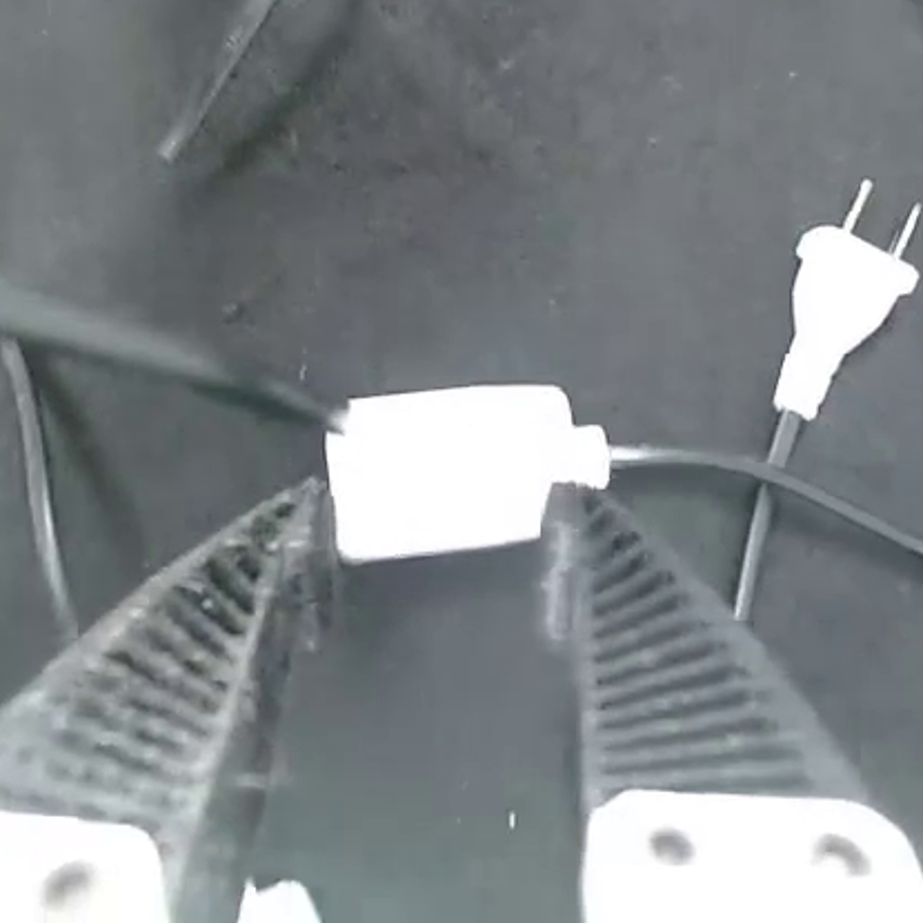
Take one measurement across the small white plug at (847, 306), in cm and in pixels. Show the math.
True size ≈ 2.1 cm
Edges: (800, 270), (877, 329)
Size in the image = sqrt((877 - 800)^2 + (329 - 270)^2) = 97 px
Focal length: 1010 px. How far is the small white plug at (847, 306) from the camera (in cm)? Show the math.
Depth = focal length * true size / size in the image = 1010 * 2.1 / 97 = 21.9 cm
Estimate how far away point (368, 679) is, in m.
0.202
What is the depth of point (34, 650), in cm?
20.0
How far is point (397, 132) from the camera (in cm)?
22.5
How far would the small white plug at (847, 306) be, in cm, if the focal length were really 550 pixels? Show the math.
Depth = focal length * true size / size in the image = 550 * 2.1 / 97 = 11.9 cm
